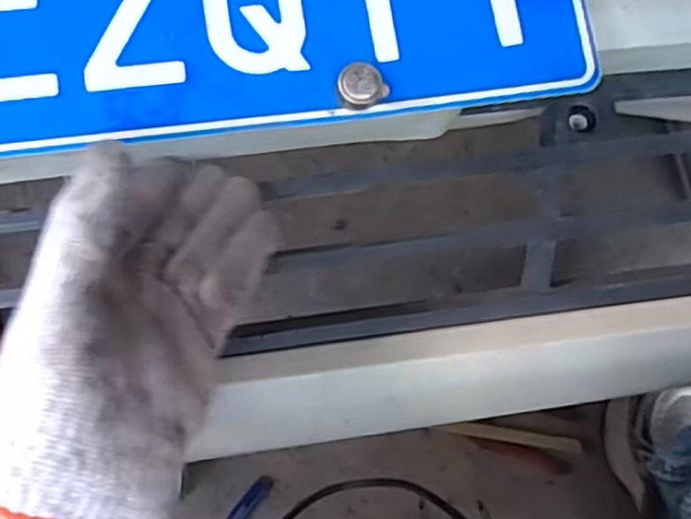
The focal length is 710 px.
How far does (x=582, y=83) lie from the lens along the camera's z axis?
34.3cm

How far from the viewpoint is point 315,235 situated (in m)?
0.67

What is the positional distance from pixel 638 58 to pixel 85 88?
0.876 ft

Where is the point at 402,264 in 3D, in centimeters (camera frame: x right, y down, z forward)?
(4.8, 0.4, 67.5)

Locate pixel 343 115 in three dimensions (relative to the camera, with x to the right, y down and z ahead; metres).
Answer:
(-0.003, -0.064, 0.318)

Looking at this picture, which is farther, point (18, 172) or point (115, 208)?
point (18, 172)

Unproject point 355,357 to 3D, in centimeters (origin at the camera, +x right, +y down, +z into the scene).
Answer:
(0.3, 4.7, 34.6)

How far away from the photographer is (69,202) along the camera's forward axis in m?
0.23

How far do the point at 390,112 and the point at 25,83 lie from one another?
6.41 inches

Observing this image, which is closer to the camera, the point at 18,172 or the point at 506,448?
the point at 18,172

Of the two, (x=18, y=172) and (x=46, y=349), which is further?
(x=18, y=172)

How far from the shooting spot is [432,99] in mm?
331

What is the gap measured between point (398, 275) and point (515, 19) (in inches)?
14.18

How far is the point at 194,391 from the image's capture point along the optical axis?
10.56 inches

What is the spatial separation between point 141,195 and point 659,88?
0.930 feet

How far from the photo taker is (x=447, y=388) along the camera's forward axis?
364 millimetres

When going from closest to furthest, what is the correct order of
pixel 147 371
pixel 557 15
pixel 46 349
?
pixel 46 349
pixel 147 371
pixel 557 15

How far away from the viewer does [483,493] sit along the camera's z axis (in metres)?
0.70

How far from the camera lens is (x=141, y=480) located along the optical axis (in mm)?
232

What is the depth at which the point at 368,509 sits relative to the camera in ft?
2.24

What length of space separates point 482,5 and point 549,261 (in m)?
0.14

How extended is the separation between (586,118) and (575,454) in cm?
38.5

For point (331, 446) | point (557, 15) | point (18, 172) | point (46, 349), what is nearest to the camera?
point (46, 349)
